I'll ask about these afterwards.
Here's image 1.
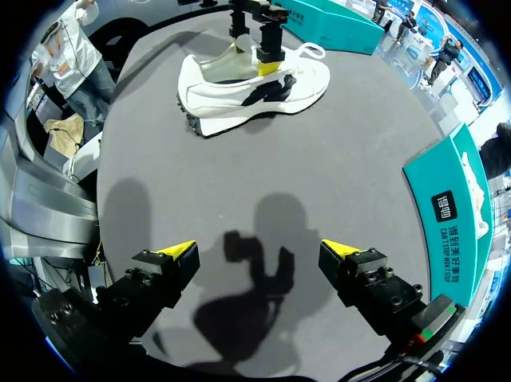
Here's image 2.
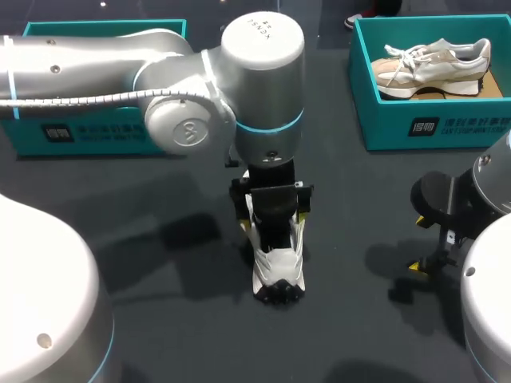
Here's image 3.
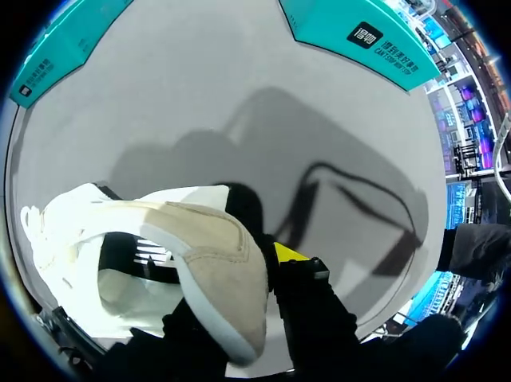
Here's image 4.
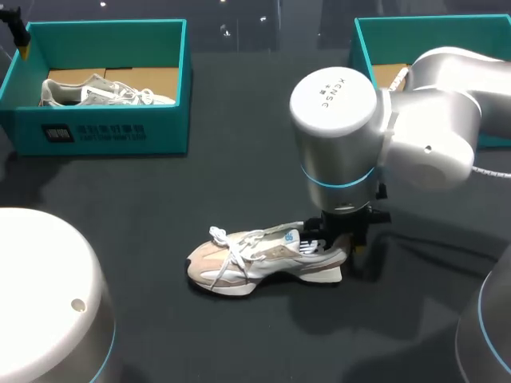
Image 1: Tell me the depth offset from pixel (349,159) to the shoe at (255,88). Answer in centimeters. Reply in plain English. My estimate is -4.9 cm.
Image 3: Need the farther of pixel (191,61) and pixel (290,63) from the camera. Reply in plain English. Pixel (290,63) is further.
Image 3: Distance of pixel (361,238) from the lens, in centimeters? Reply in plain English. Estimated at 20.3 cm.
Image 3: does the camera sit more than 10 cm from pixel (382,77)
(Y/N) Y.
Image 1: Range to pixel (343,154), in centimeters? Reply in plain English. 26.1 cm, roughly.
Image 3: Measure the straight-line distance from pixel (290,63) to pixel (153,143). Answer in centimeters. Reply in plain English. That's roughly 21.3 cm.
